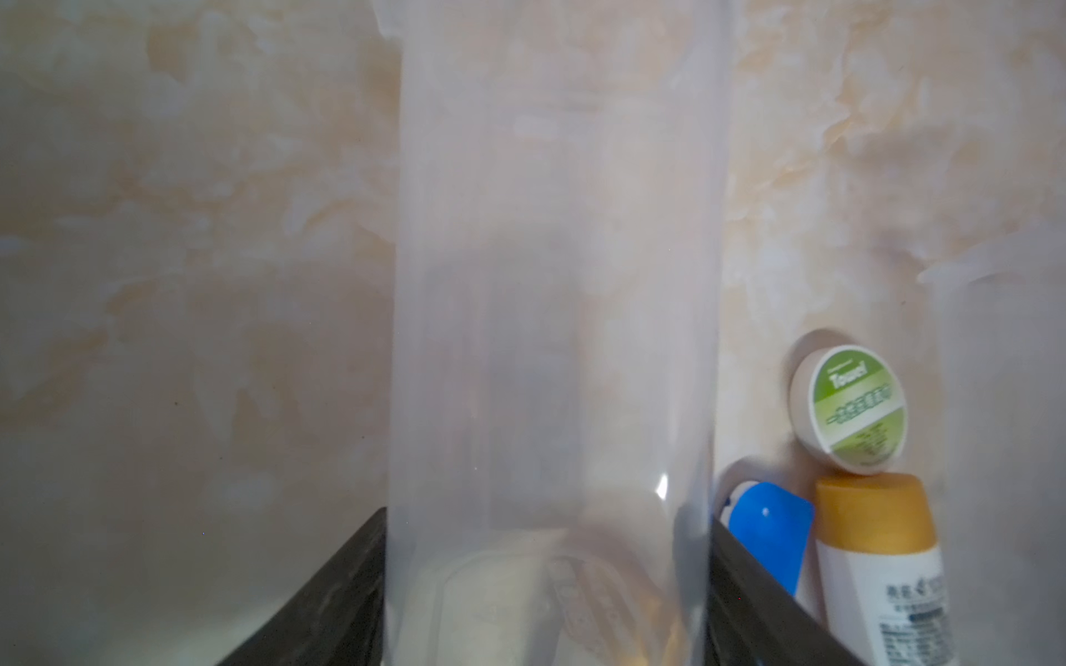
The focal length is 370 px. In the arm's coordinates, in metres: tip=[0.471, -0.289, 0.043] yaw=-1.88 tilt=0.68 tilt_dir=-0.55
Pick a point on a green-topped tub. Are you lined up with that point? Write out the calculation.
Green-topped tub: at (848, 406)
Spot straight below the gripper: (521, 500)
Gap right in the picture ≈ 0.126 m
Gap up in the picture ≈ 0.028 m
Picture right, in the arm's axes = (cos(yaw), sin(yaw)) = (cos(-1.88), sin(-1.88)) = (-0.304, -0.953)
Picture up, in the arm's axes = (-sin(yaw), cos(yaw)) = (0.953, -0.304)
Move = gap right × picture right + gap up × picture up = 0.126 × (-0.304, -0.953) + 0.028 × (0.953, -0.304) = (-0.012, -0.129) m
Goal = tip + move = (0.471, -0.289) + (-0.012, -0.129) = (0.459, -0.418) m
Distance to move = √((-0.012)² + (-0.129)²) = 0.130 m
Lined up (within 0.02 m)? 0.130 ≥ 0.02, so no
